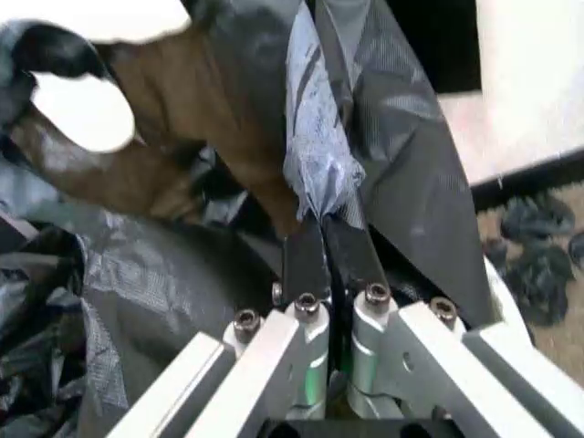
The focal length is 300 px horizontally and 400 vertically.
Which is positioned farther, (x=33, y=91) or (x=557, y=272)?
(x=557, y=272)

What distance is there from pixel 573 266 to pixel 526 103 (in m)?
0.187

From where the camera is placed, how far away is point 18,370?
0.558m

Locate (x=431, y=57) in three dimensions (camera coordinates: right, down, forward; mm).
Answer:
(170, -146, 351)

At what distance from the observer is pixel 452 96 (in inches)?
14.87

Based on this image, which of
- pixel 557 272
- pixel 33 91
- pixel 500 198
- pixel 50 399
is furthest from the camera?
pixel 50 399

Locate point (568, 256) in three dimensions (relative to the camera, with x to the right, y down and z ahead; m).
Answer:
(0.404, 0.038, 0.424)

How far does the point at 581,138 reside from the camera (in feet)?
1.416

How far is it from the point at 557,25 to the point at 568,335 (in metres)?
0.295

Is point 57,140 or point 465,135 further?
point 465,135

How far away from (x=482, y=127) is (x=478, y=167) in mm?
60

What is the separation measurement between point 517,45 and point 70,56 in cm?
48.0

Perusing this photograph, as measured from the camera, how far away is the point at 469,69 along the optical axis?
0.354 m

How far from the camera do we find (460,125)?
446 mm

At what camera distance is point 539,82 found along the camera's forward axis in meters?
0.397

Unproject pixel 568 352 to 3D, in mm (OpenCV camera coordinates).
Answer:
(359, 126, 377)

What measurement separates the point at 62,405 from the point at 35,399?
0.161 ft

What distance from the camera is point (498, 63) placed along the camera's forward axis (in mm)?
392

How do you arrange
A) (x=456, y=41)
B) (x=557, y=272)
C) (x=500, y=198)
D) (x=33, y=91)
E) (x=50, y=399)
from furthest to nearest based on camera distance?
1. (x=50, y=399)
2. (x=500, y=198)
3. (x=557, y=272)
4. (x=456, y=41)
5. (x=33, y=91)

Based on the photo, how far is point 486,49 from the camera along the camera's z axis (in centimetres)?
38.5

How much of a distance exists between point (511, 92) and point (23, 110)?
1.749ft

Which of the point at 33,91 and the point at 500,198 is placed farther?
the point at 500,198

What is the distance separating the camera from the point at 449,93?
37.7 cm
